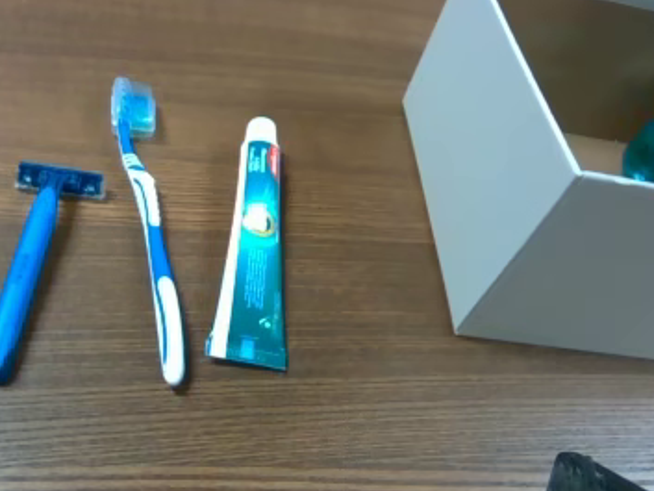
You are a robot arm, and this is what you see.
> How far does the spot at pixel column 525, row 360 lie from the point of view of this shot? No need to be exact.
That's 295 millimeters.
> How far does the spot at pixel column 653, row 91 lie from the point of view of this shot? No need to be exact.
That's 415 millimeters.
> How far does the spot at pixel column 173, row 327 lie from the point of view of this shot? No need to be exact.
That's 240 millimeters.
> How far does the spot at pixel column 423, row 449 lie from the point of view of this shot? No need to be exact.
That's 249 millimeters.
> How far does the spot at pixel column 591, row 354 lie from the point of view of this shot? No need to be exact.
That's 309 millimeters.
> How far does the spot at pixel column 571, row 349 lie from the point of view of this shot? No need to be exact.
That's 302 millimeters.
